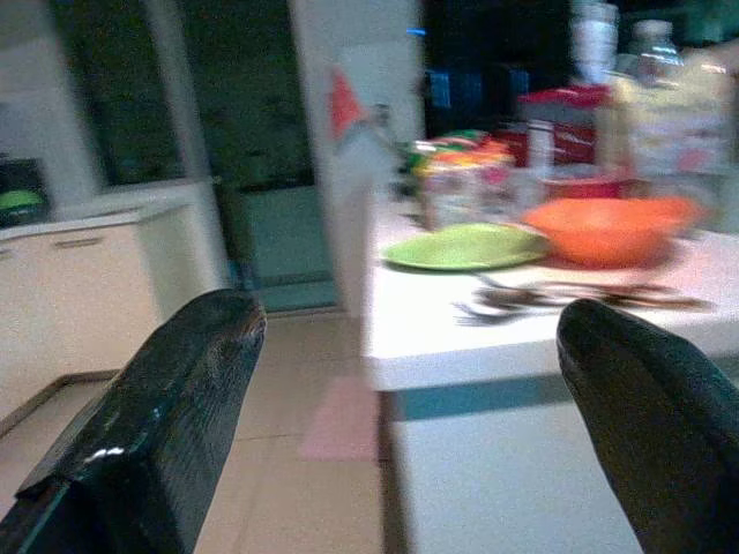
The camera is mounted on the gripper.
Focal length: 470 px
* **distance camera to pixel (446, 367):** 39.0 cm
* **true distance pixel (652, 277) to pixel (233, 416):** 51.5 cm
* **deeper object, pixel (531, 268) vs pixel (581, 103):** pixel (581, 103)
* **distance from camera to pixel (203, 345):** 7.1 cm
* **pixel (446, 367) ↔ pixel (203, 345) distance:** 33.7 cm
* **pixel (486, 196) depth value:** 79.4 cm
